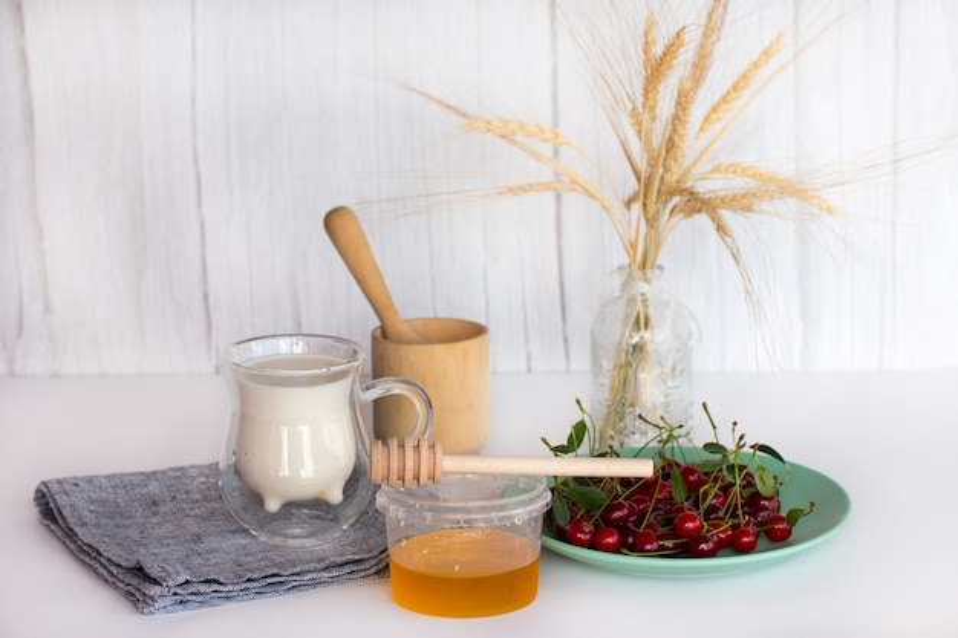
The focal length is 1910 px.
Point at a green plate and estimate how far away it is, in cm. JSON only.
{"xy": [732, 560], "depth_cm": 107.9}
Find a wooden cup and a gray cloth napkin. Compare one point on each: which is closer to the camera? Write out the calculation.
Wooden cup: at (439, 380), depth ≈ 130.9 cm
Gray cloth napkin: at (193, 540), depth ≈ 114.6 cm
Compare the depths: 114.6 < 130.9
Closer: gray cloth napkin
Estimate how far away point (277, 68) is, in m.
1.51
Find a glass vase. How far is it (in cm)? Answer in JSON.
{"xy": [640, 360], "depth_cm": 134.3}
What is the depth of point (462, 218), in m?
1.54
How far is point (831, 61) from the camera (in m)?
1.48
